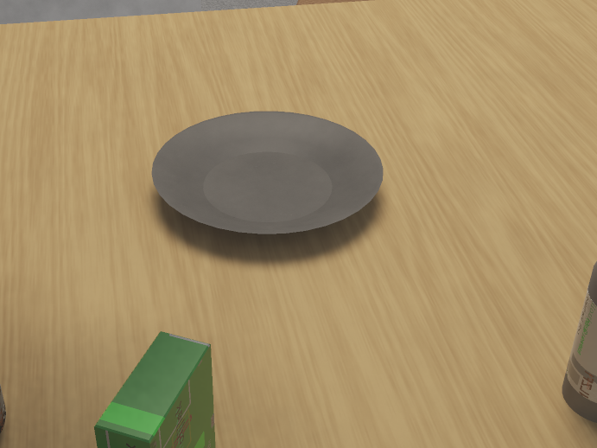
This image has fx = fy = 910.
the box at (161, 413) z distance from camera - 42.0 centimetres.
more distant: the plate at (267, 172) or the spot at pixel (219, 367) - The plate at (267, 172).
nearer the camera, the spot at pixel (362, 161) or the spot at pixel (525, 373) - The spot at pixel (525, 373).
